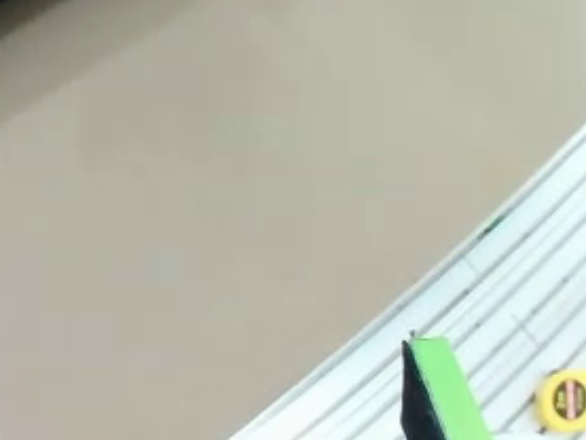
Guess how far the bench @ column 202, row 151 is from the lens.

23.1 inches

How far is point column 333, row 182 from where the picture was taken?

23.4 inches

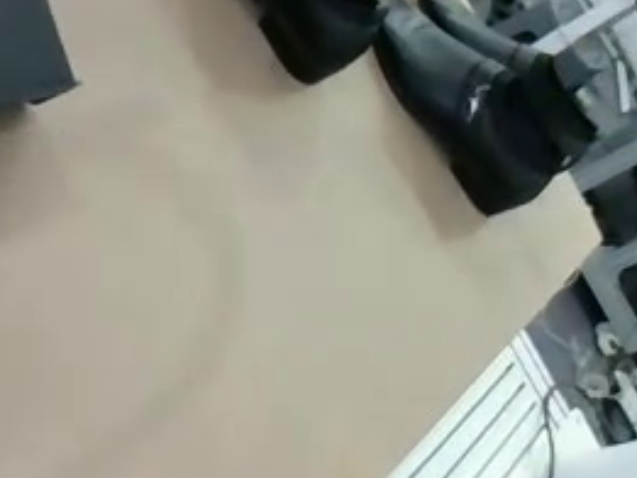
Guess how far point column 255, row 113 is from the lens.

29.2 inches

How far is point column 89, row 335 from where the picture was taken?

21.6 inches

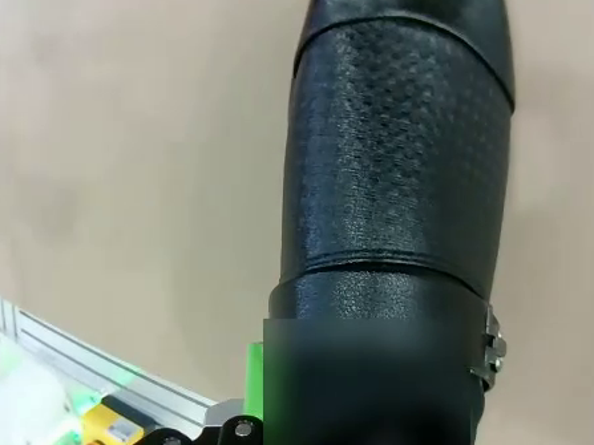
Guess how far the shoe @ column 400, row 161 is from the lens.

4.8 inches

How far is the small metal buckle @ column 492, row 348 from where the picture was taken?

4.9 inches

